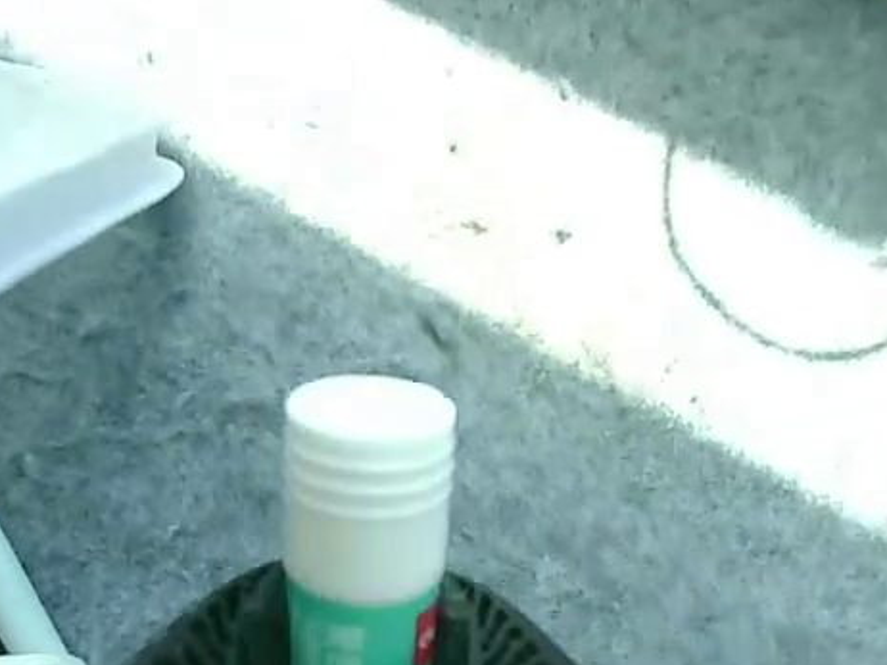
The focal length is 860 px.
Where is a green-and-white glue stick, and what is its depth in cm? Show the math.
Position in the image: (367, 437)
Endpoints: (292, 632), (434, 632)
Size in the image = 434 - 292 = 142 px
Physical size: about 1.9 cm
Depth = focal length * physical size / size in the image = 860 * 1.9 / 142 = 11.5 cm
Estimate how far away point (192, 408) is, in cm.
23.3
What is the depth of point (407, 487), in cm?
11.0
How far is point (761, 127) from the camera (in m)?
0.25
